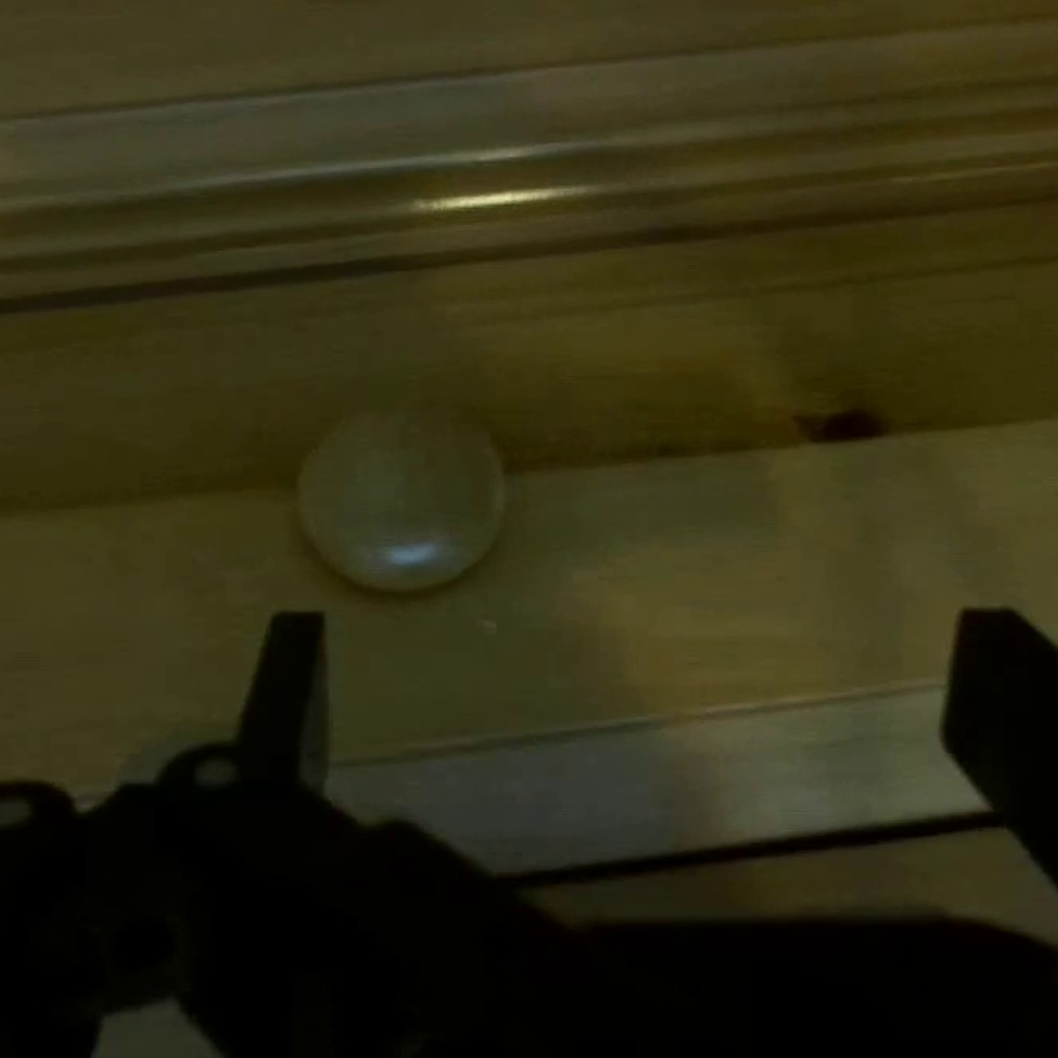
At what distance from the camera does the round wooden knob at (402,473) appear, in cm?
24.5 cm
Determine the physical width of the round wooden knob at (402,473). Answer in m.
0.043 m
